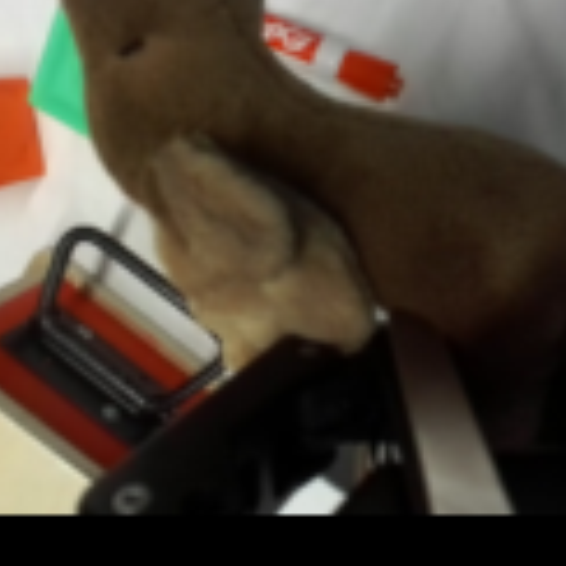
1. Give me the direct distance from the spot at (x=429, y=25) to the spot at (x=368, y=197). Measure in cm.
Around 17.2 centimeters.
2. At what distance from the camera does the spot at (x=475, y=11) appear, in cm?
Around 23.5 centimeters.
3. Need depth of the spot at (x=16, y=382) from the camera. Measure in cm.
Around 26.6 centimeters.
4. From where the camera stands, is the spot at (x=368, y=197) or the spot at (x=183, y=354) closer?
The spot at (x=368, y=197).
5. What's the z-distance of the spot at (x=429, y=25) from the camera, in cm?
Around 24.2 centimeters.
